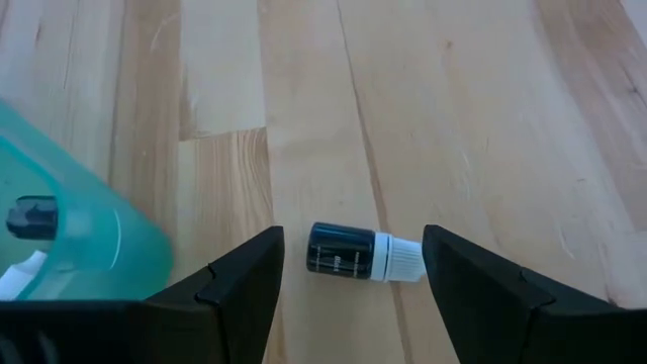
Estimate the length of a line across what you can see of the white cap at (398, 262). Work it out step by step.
Actual size ≈ 1.5 cm
Edge pixels: (397, 280), (401, 238)
Size in the image = √((401 - 397)² + (280 - 238)²) = 42 px
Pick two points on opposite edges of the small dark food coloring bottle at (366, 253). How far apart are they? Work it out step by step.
Actual size ≈ 1.8 cm
Edge pixels: (363, 278), (370, 230)
Size in the image = √((370 - 363)² + (278 - 230)²) = 49 px
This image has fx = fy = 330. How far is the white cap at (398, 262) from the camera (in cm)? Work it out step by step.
Distance from the camera = focal length × actual size / size in the image = 330 × 1.5 / 42 = 11.8 cm
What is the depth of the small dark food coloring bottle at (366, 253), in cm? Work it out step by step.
Distance from the camera = focal length × actual size / size in the image = 330 × 1.8 / 49 = 12.1 cm
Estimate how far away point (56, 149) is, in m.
0.159
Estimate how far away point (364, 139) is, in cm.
14.8
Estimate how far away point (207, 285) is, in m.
0.066
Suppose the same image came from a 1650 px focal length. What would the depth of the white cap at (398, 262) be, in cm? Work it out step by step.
Distance from the camera = focal length × actual size / size in the image = 1650 × 1.5 / 42 = 58.9 cm
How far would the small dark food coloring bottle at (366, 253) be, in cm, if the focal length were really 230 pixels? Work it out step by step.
Distance from the camera = focal length × actual size / size in the image = 230 × 1.8 / 49 = 8.4 cm
